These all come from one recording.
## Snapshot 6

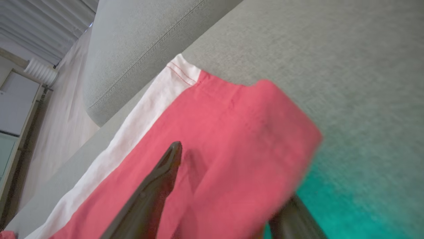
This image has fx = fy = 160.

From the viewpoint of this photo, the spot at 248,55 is 129 mm away.
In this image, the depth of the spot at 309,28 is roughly 110 mm.
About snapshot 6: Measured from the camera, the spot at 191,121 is 119 mm away.
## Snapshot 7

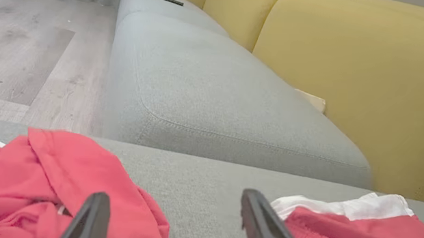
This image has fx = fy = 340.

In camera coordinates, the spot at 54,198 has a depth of 167 mm.
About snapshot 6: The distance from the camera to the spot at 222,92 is 118 mm.
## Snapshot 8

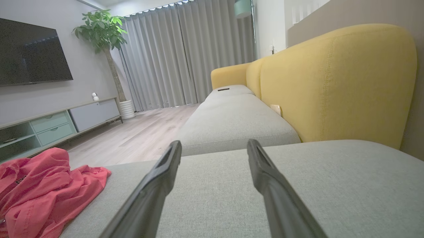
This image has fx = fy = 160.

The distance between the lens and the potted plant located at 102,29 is 2704 mm.
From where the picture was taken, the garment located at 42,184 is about 295 mm away.
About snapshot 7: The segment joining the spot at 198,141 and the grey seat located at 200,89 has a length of 147 mm.
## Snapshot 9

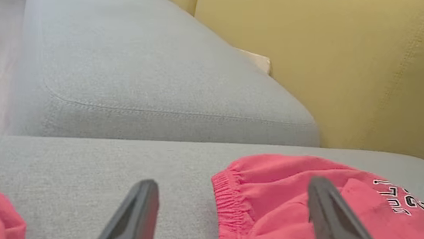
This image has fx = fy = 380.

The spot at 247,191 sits 284 mm from the camera.
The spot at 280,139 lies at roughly 723 mm from the camera.
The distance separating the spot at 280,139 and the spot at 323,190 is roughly 637 mm.
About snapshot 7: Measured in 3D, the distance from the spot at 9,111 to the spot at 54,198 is 1038 mm.
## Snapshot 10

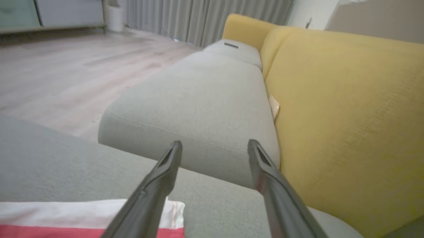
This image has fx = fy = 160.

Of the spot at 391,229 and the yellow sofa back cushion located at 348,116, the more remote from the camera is the spot at 391,229.
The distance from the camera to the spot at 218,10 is 2903 mm.
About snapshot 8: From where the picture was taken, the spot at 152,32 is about 3471 mm away.
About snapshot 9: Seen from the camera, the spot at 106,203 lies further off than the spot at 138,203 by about 204 mm.
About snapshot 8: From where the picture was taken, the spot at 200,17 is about 3296 mm away.
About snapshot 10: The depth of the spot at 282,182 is 74 mm.
